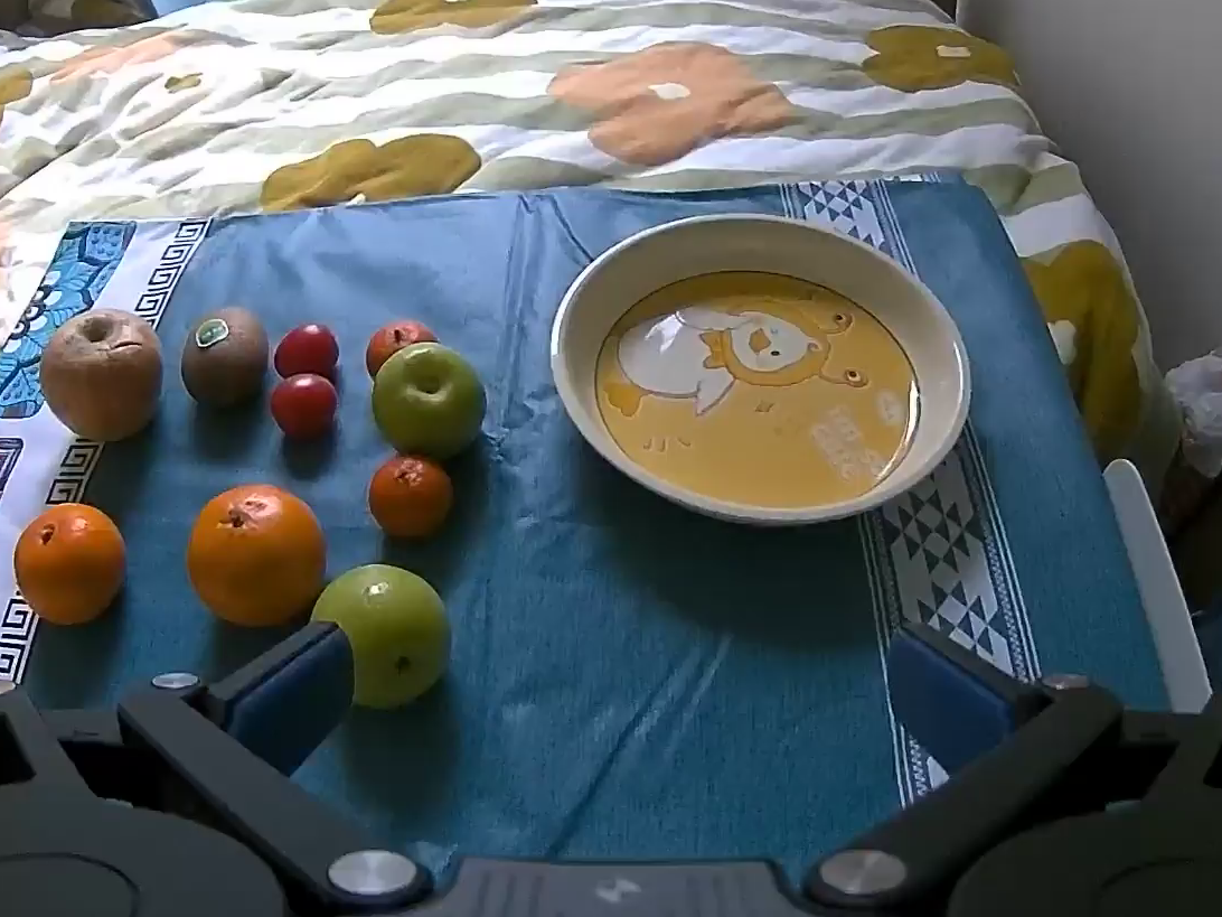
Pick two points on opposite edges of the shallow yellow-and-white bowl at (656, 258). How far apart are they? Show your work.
Actual span ≈ 19.6 cm
Edge pixels: (551, 354), (970, 384)
Span in the image = sqrt((970 - 551)^2 + (384 - 354)^2) = 420 px
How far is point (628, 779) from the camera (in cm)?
29.0
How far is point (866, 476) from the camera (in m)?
0.369
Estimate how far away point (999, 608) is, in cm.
32.8
